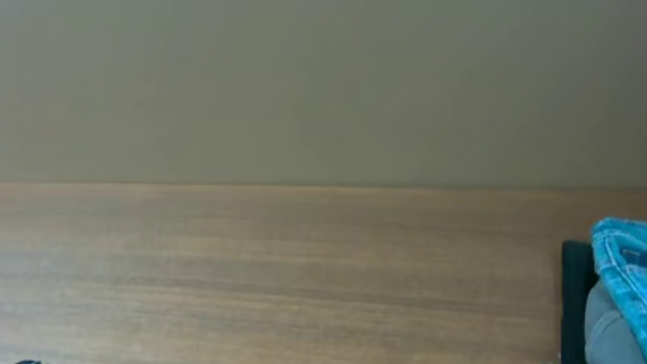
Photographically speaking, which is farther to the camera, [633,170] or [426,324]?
[633,170]

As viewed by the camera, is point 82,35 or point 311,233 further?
point 82,35

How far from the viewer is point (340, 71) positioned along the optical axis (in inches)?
23.01

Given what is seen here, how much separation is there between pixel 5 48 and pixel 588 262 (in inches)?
27.63

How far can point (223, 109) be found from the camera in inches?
24.76

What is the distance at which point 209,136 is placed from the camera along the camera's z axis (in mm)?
648

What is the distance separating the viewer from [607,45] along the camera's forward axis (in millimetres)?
529

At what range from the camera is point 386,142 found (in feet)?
2.01

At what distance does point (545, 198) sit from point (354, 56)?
26.0 centimetres

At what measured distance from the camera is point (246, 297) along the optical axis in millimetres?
441

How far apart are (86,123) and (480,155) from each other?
499 millimetres

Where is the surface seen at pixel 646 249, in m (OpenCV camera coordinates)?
(0.250, 0.053, 0.412)

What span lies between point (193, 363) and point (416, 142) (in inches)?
14.12

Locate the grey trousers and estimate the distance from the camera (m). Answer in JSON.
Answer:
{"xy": [617, 353], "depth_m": 0.305}

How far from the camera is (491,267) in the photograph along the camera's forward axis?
1.518ft

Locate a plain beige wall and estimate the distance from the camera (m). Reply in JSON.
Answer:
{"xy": [298, 43], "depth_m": 0.578}

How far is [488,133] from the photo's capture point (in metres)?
0.59

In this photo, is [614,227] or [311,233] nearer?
[614,227]

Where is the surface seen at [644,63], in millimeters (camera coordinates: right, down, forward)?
(316, -117, 531)
